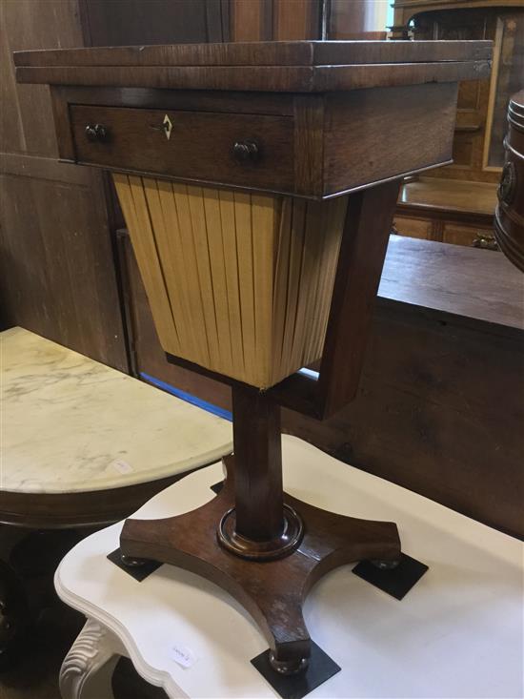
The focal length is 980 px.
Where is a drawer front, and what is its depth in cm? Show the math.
Pixel: (188, 145)
Edges: (73, 132), (292, 156)
Size in the image = √((292 - 73)² + (156 - 132)²) = 220 px
Physical size ≈ 25.5 cm
Depth = focal length · physical size / size in the image = 980 · 25.5 / 220 = 113.6 cm
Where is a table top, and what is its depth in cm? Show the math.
Pixel: (262, 64)
Edges: (18, 68), (491, 56)
Size in the image = √((491 - 18)² + (68 - 56)²) = 473 px
Physical size ≈ 51.7 cm
Depth = focal length · physical size / size in the image = 980 · 51.7 / 473 = 107.1 cm
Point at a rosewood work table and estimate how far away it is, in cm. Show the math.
Pixel: (263, 260)
Edges: (258, 46), (272, 670)
Size in the image = √((272 - 258)² + (670 - 46)²) = 624 px
Physical size ≈ 76.8 cm
Depth = focal length · physical size / size in the image = 980 · 76.8 / 624 = 120.6 cm
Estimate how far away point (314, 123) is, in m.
1.015
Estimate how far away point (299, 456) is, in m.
1.717
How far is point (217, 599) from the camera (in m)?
1.407
